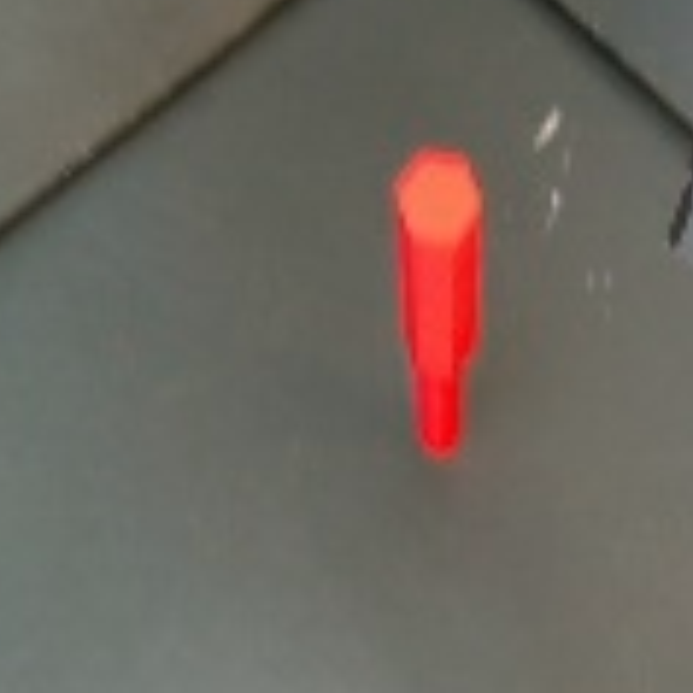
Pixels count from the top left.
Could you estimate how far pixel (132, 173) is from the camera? The depth is 37.8 centimeters.
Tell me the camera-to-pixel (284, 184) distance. Its depth is about 36.9 centimeters.
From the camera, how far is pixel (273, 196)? Somewhere near 36.8 centimeters.
